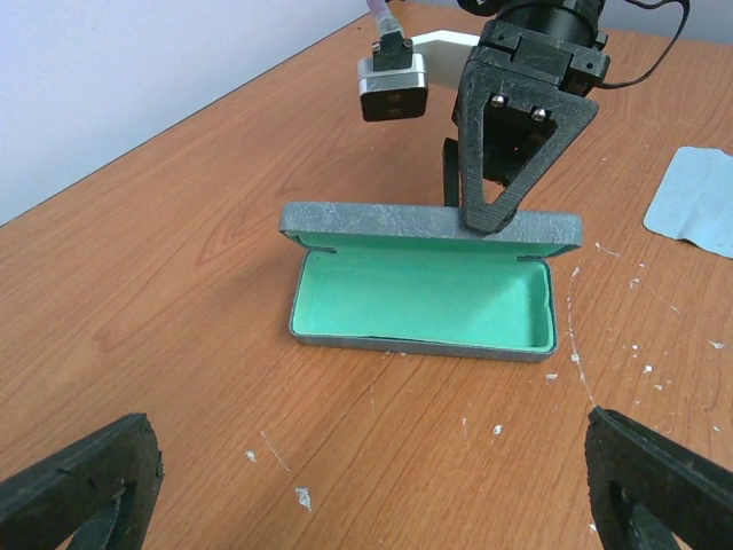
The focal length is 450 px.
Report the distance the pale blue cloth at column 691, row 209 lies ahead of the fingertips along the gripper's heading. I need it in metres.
0.272 metres
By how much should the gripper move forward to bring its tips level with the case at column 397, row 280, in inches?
8.0 inches
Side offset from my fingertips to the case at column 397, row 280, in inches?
right 0.8 inches
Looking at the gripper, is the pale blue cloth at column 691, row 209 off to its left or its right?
right
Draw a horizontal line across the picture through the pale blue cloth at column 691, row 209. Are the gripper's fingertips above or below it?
below
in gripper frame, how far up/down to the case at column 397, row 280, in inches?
down 2.3 inches
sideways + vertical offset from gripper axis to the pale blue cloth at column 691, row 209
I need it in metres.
right 0.255 metres, down 0.027 metres
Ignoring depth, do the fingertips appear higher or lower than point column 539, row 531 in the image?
higher
